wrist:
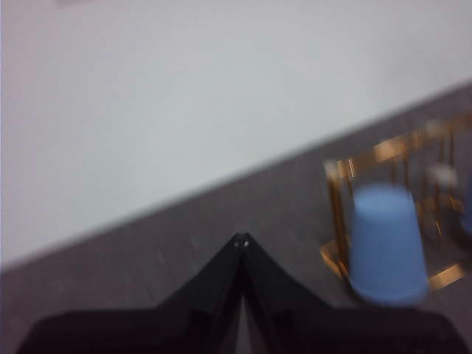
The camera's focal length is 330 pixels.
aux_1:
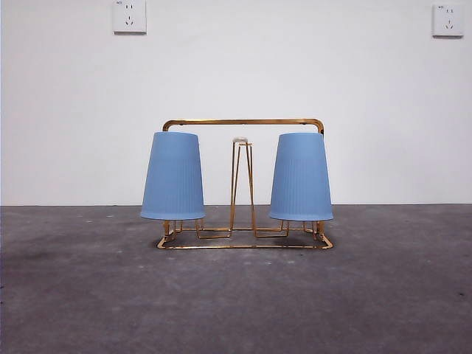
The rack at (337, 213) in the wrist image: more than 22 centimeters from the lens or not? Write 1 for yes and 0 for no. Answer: 1
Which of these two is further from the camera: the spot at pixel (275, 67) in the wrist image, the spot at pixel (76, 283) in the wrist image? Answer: spot at pixel (275, 67) in the wrist image
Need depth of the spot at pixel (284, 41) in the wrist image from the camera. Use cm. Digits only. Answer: 76.4
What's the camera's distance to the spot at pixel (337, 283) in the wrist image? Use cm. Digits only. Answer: 46.1
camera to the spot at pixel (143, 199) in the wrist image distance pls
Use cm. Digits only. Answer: 77.2
